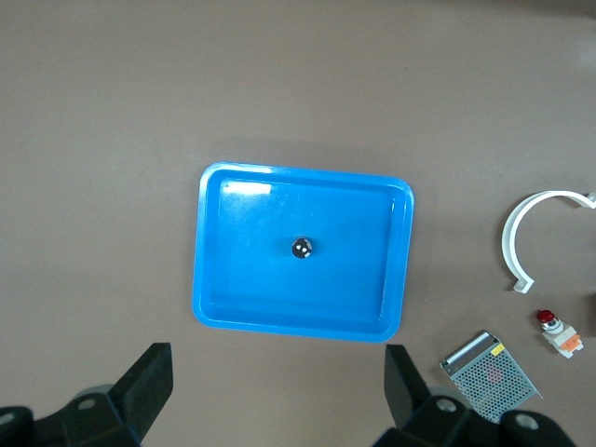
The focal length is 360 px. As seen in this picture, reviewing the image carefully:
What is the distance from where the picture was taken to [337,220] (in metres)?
0.590

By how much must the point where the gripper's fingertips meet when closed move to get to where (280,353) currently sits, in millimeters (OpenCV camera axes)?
(-24, 151, 446)

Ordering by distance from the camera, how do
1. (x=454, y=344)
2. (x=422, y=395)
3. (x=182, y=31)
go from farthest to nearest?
(x=454, y=344) > (x=182, y=31) > (x=422, y=395)

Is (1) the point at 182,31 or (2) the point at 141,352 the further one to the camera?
(2) the point at 141,352

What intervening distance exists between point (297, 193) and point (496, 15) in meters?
0.421

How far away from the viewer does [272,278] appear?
23.56 inches

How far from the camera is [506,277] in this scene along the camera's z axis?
599mm

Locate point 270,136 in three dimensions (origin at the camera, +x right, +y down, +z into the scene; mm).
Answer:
(-49, -146, 579)

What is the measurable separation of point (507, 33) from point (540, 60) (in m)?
0.068

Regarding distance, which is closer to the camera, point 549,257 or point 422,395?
point 422,395

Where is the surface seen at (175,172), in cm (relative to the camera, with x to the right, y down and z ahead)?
(-20.3, -8.9, 58.4)

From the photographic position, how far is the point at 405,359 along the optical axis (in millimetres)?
133

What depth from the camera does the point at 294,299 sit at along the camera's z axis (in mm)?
601

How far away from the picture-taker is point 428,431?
0.300 ft

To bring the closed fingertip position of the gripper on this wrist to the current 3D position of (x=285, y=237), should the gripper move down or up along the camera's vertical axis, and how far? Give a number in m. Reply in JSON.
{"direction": "up", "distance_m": 0.047}

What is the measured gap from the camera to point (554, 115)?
1.891 feet

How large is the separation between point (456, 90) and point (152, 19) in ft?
1.627

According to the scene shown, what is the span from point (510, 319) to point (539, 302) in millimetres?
56

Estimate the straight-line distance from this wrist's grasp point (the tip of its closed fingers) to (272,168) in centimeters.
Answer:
42.0

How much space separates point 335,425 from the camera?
2.042 ft

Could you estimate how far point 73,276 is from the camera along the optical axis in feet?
1.964

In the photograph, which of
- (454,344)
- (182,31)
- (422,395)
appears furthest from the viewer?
(454,344)

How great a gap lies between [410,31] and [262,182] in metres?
0.334

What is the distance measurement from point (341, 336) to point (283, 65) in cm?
44.1

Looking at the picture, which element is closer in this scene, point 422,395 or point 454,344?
point 422,395

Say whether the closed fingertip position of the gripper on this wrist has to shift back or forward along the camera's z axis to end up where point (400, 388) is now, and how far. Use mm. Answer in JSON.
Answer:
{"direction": "back", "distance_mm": 40}

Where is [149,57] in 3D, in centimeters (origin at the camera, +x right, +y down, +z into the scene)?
(-24.1, -27.0, 56.9)
